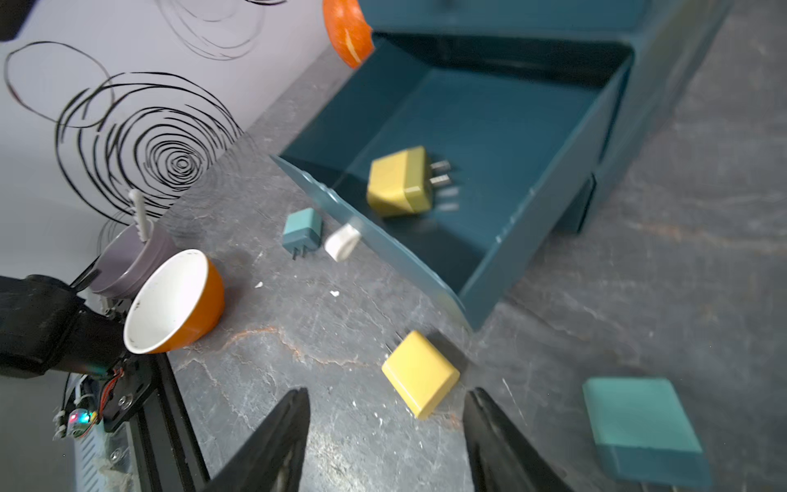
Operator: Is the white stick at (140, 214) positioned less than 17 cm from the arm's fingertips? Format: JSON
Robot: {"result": false}
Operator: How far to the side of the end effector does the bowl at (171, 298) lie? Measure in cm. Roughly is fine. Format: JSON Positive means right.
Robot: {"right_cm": -28}
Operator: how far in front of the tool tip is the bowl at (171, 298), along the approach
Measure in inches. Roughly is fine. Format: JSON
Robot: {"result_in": 9}
